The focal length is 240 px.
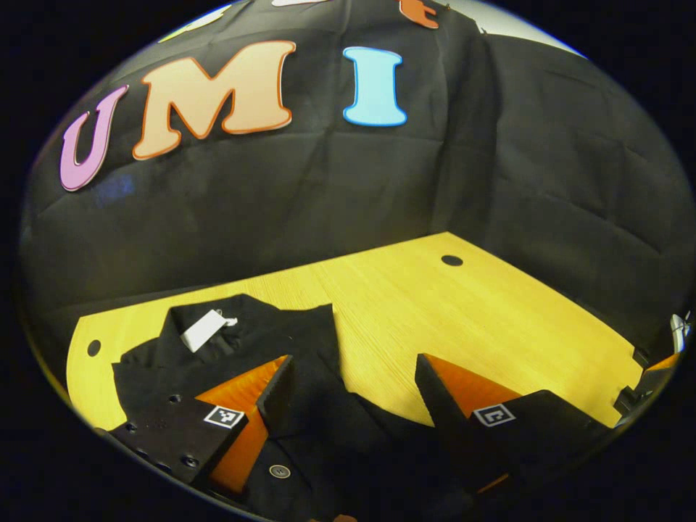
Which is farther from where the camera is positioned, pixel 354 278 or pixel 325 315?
pixel 354 278

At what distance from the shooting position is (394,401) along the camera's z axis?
210 mm

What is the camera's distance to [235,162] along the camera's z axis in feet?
1.25

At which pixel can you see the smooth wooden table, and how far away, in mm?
(473,319), 329 mm

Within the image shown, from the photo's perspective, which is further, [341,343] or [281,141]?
[281,141]

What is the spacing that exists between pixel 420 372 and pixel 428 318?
225mm

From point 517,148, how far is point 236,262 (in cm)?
77.3

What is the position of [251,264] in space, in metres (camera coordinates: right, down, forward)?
(-0.222, 0.010, 0.498)

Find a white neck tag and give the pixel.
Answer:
[203,330]

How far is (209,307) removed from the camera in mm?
326

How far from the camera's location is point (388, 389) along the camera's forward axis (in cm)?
22.5

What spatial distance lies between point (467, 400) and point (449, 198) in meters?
0.63

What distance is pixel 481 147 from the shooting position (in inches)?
17.90

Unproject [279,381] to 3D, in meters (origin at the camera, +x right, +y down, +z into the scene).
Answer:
(-0.040, 0.078, 0.110)

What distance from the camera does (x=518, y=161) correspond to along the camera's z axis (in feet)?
1.38

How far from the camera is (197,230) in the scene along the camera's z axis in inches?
16.25

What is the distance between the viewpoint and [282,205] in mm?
464

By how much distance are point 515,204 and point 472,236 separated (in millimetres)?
171

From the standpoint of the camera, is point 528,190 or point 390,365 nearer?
point 390,365
